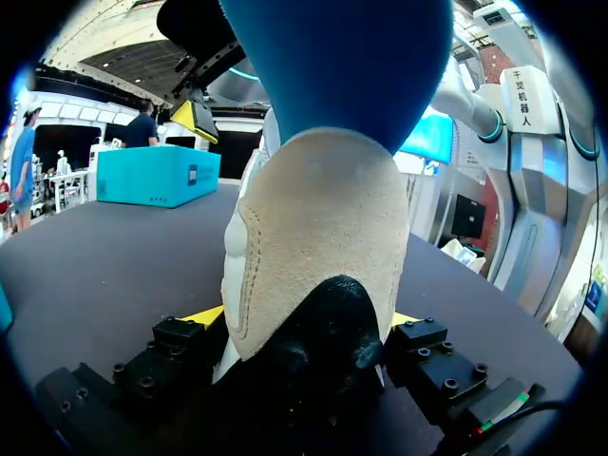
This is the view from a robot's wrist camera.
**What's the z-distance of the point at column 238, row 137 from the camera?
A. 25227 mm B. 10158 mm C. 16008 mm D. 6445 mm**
D

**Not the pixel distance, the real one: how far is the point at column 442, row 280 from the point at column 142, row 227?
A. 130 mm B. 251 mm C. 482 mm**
C

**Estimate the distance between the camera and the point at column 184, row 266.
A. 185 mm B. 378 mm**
A

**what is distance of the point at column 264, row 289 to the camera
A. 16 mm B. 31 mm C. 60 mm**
C

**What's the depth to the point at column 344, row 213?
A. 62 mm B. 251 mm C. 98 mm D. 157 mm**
A

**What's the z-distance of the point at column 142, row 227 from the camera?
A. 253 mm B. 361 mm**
A

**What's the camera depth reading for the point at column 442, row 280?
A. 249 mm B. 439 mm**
A

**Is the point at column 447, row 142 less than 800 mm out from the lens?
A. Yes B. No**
B

